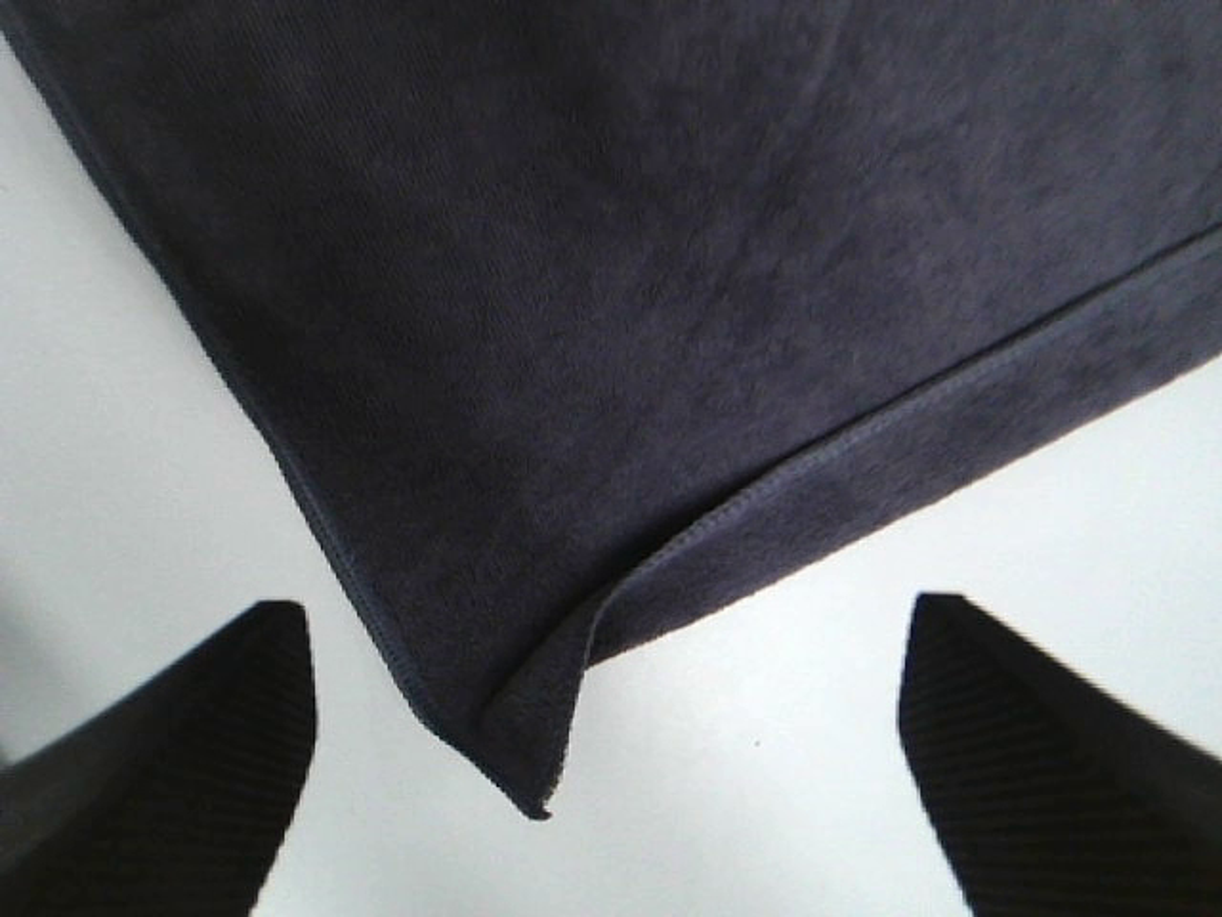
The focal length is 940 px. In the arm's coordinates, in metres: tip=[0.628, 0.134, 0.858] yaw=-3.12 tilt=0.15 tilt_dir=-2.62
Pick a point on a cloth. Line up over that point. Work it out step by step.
Cloth: at (631, 344)
Where the gripper would land: (536, 403)
Gap right in the picture ≈ 0.023 m
Gap up in the picture ≈ 0.014 m
Picture right, in the arm's axes = (cos(yaw), sin(yaw)) = (cos(-3.12), sin(-3.12)) = (-1.000, -0.022)
Picture up, in the arm's axes = (-sin(yaw), cos(yaw)) = (0.022, -1.000)
Move = gap right * picture right + gap up * picture up = 0.023 * (-1.000, -0.022) + 0.014 * (0.022, -1.000) = (-0.023, -0.015) m
New position = tip + move = (0.628, 0.134) + (-0.023, -0.015) = (0.605, 0.119) m
Distance to move = sqrt((-0.023)^2 + (-0.015)^2) = 0.027 m
Lined up before the move (within 0.02 m)? 0.027 >= 0.02, so no
